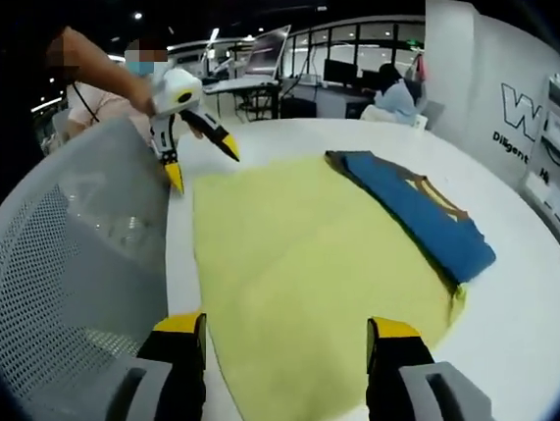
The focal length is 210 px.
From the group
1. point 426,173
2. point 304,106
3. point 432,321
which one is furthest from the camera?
point 304,106

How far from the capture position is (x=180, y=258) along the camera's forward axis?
0.200 meters

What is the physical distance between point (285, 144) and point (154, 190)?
30.0 centimetres

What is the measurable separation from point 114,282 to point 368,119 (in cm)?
224.3

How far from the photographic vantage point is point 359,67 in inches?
132.29

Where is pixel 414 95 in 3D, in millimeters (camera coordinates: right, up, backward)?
(1554, 1370, -1774)

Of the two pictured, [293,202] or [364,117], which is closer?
[293,202]

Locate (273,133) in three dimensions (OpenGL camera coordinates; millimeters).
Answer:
(-18, 202, -521)

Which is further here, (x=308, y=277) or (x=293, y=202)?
(x=293, y=202)

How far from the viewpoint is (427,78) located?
64.91 inches

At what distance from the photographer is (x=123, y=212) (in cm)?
19.1

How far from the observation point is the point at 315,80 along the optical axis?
8.013 ft

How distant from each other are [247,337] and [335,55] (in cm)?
546.7

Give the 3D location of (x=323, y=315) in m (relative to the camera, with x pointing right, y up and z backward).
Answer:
(0.037, -0.088, -0.156)

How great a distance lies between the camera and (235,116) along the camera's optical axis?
142.26 inches

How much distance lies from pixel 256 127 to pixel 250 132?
62 millimetres

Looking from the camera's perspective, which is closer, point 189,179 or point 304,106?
point 189,179

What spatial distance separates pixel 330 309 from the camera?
0.526 feet

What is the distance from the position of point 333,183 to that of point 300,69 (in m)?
6.358

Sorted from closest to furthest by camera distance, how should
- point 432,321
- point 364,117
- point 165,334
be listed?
point 165,334, point 432,321, point 364,117

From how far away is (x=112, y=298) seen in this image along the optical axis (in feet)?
0.404

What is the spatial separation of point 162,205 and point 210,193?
7.6 centimetres

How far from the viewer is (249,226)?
0.241m
